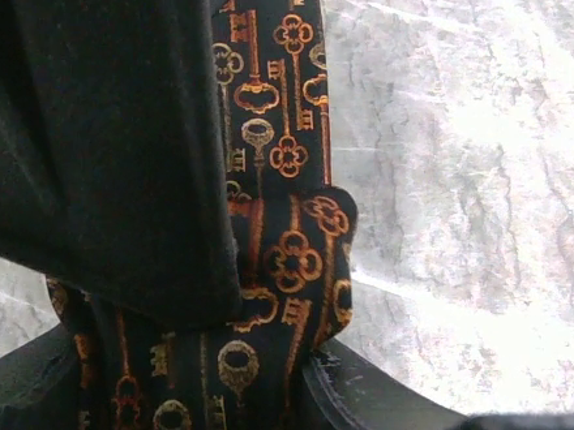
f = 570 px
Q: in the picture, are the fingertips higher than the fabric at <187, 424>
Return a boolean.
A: True
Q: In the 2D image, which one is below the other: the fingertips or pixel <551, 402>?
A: Pixel <551, 402>
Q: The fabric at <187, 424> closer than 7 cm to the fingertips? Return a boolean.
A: True
